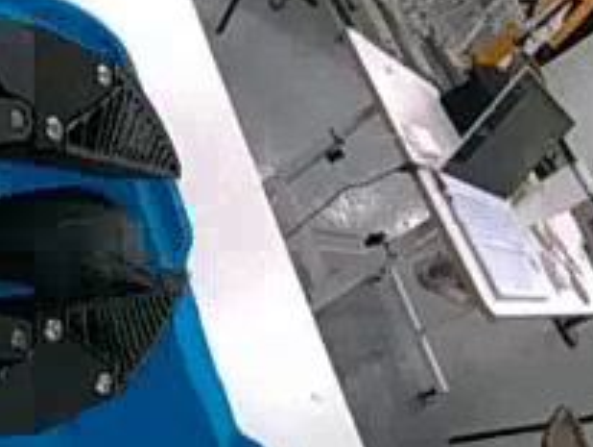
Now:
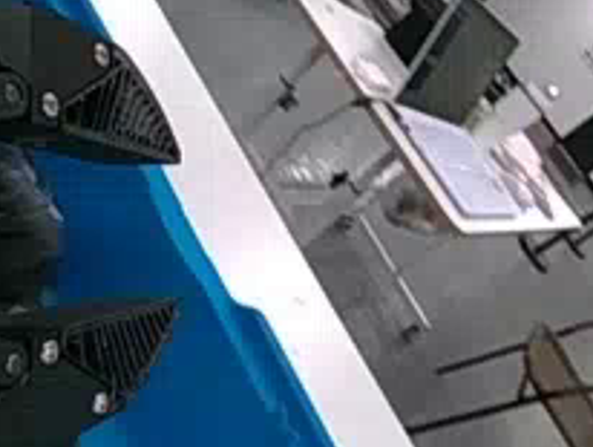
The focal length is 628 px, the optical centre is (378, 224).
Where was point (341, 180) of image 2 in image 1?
[376, 240]
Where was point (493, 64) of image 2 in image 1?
[546, 141]
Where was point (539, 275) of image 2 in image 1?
[567, 350]
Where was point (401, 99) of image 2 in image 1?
[448, 168]
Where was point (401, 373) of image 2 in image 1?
[410, 440]
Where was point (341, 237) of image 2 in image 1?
[368, 288]
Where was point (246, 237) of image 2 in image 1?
[268, 323]
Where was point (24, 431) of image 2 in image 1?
on the gripper
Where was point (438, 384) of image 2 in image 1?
out of view
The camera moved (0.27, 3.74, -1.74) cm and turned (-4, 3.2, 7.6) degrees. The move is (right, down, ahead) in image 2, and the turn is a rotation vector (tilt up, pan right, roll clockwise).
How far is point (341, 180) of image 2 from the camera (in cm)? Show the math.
In image 1: (376, 240)
Lens distortion: small
Without the rotation = (376, 240) rotated by (4, -3.2, -7.6) degrees = (340, 199)
Parallax in y = 199 - 180 = 19 px
Pixels from centre = 199 - 224 = -25 px
Depth = (focal length * move down - pixels from centre * move ahead) / parallax = (628 * 3.74 - (-25) * (-1.74)) / 19 = (2348.72 - 43.5) / 19 = 2305.22 / 19 = 121.3 cm
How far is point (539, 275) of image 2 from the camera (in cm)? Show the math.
In image 1: (567, 350)
Lens distortion: small
Without the rotation = (567, 350) rotated by (4, -3.2, -7.6) degrees = (539, 280)
Parallax in y = 280 - 275 = 5 px, too small to triangulate
Estimated depth: about 439.7 cm
